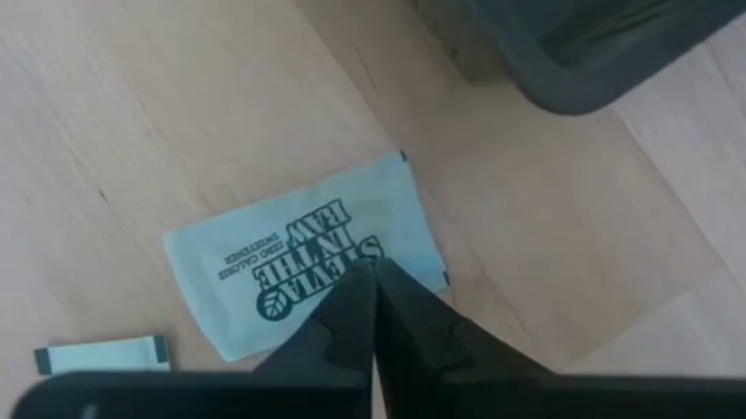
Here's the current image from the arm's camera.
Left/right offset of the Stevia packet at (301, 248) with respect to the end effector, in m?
Left: 0.017 m.
